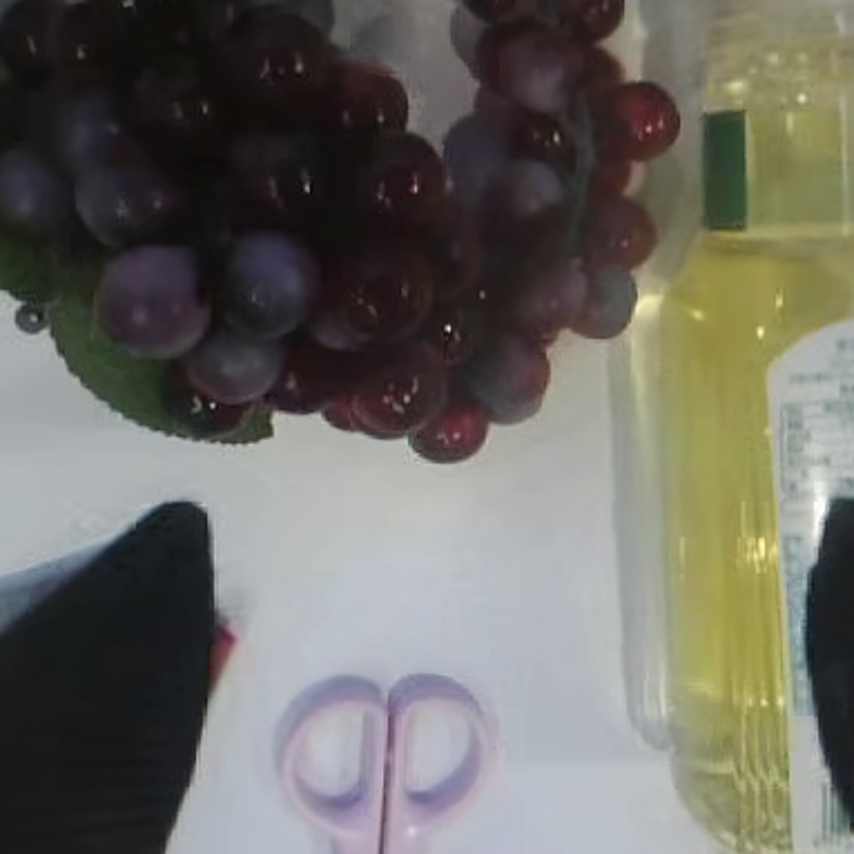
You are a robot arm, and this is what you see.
1. Dragging the grape located at (282,157) to the left in the image: away from the centre or toward the centre?
away from the centre
2. To extend this photo's scene beyond the gripper, continuing away from the bottle located at (797,433), should I add canvas on the left or right edge?
left
3. To approach the bottle located at (797,433) from the side away from the grape located at (282,157), do I come in from the left or right, in the camera view?
right
